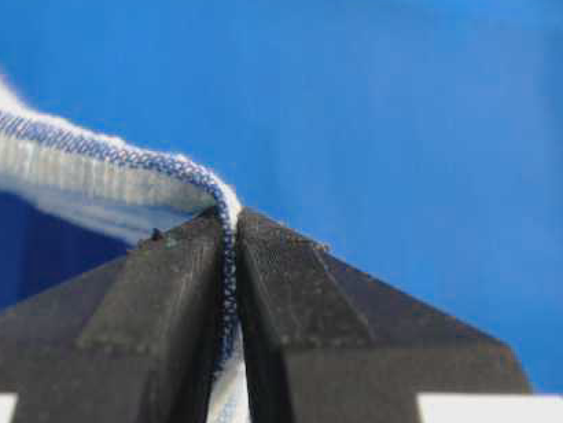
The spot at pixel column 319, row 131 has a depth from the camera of 0.337m.
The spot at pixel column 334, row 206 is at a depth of 0.327m.
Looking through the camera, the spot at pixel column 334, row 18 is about 0.359m away.
